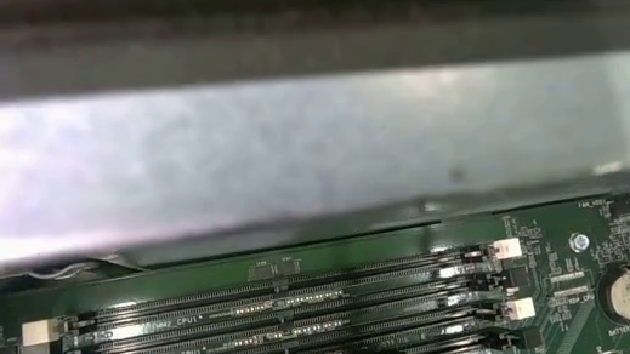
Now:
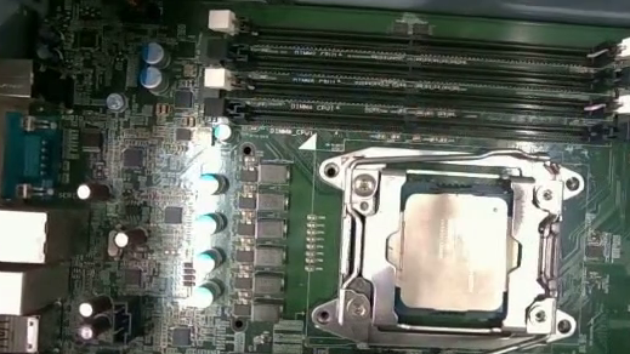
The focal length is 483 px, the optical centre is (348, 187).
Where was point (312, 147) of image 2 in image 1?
out of view
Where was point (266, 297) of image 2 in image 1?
out of view
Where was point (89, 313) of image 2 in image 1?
out of view
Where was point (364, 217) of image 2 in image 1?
out of view
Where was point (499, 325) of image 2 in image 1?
out of view
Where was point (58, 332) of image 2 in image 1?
out of view
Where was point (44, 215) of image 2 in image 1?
out of view
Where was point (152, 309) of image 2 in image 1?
out of view
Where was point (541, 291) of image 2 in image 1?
out of view
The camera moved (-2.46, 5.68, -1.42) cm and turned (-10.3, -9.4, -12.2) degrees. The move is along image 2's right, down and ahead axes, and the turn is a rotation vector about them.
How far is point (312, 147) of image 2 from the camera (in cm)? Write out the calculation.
Same point in image 1: out of view, so can't triangulate
Depth ≈ 18.6 cm
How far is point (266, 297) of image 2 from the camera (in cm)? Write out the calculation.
Same point in image 1: out of view, so can't triangulate
Depth ≈ 18.5 cm
